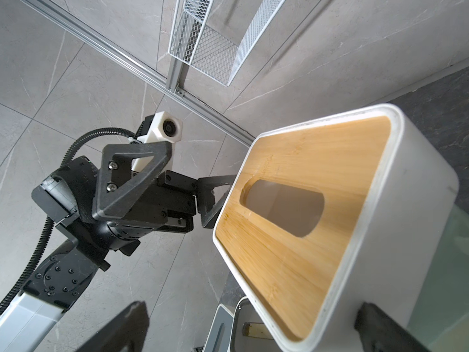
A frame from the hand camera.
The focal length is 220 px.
Tip to tip, the bamboo-lidded box located at [328, 229] measures about 17.6 cm.
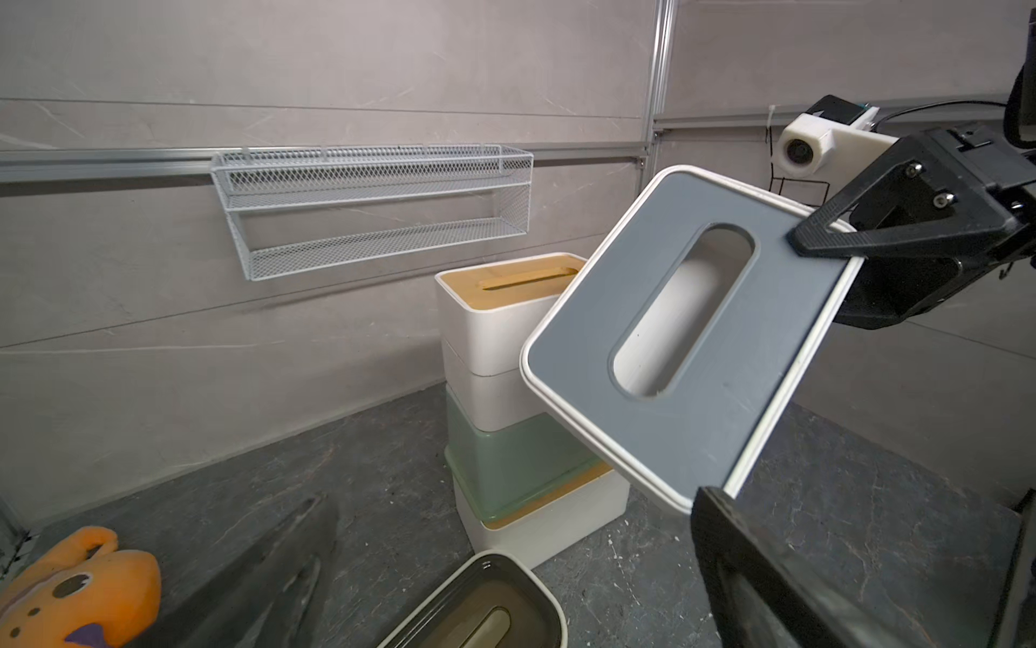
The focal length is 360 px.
Tip to tip, the grey lid located at [674, 426] measures about 16.6 cm.
